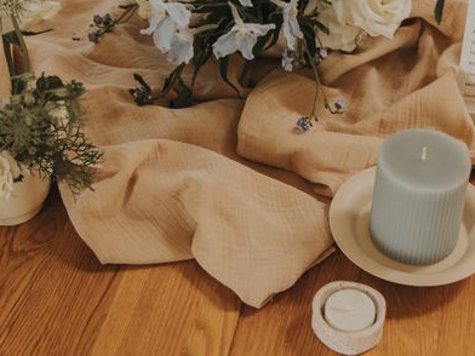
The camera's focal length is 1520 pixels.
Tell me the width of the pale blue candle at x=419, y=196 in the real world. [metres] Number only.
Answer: 0.07
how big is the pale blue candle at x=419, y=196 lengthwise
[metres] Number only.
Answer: 0.11
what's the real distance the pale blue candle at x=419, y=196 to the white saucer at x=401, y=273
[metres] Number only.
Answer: 0.07
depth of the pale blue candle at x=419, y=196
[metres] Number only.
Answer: 1.20
